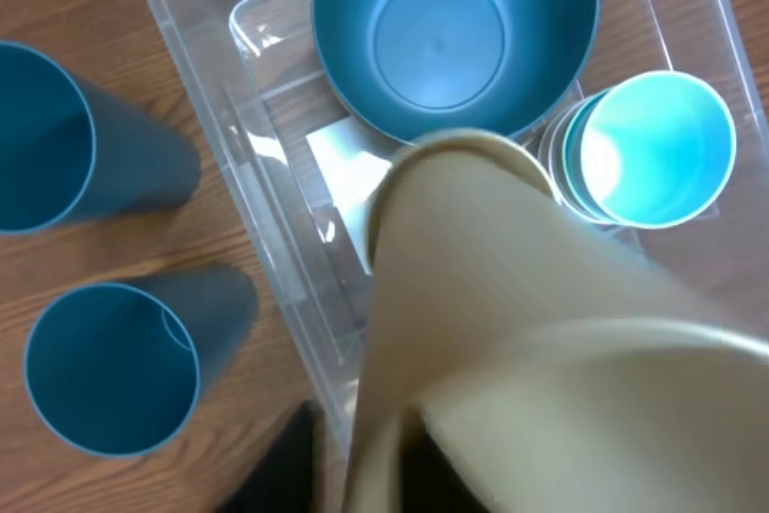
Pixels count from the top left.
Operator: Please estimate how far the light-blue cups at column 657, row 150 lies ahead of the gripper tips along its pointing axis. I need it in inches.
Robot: 7.9 in forward.
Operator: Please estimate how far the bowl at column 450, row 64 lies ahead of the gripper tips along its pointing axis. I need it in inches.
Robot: 11.8 in forward.
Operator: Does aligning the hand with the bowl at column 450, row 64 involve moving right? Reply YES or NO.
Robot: YES
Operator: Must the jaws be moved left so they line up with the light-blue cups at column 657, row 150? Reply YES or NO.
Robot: NO
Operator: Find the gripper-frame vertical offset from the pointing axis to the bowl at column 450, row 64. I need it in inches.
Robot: 2.0 in up.
